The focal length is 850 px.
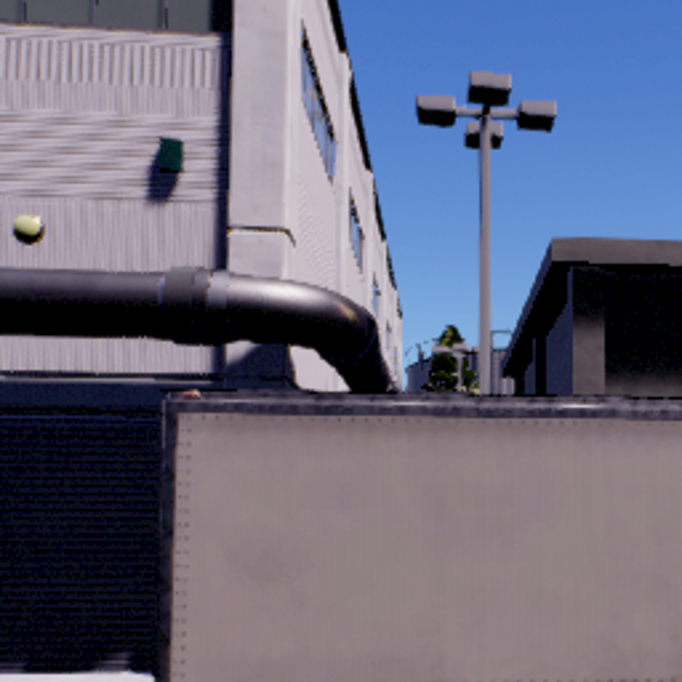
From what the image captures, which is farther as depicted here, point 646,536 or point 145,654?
point 145,654

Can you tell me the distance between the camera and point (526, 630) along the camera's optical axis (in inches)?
290

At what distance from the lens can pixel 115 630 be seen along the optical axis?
14.9 m

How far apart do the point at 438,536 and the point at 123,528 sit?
888 centimetres

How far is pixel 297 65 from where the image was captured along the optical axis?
16595 mm

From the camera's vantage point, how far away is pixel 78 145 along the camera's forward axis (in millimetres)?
16290

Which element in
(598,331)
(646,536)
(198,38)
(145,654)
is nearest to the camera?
(646,536)

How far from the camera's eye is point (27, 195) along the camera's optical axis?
53.2 ft

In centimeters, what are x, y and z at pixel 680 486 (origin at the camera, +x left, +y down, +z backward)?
(-317, 135, -744)

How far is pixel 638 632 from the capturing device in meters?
7.22

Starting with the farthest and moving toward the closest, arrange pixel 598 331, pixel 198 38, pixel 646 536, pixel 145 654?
pixel 598 331 > pixel 198 38 > pixel 145 654 > pixel 646 536

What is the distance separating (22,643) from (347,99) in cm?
1606

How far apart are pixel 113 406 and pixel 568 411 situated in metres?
9.52

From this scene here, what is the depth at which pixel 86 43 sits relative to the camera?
54.6ft

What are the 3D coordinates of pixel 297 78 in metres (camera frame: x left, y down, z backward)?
(0.58, -4.54, -16.57)

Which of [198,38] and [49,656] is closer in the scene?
[49,656]

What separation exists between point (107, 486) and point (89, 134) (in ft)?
19.5

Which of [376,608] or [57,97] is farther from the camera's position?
[57,97]

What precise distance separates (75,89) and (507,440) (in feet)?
38.1

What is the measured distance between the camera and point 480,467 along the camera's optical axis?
7706mm

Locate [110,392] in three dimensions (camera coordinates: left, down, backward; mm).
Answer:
(3649, 996, -15386)

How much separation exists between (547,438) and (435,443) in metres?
1.04

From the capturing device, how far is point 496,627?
291 inches
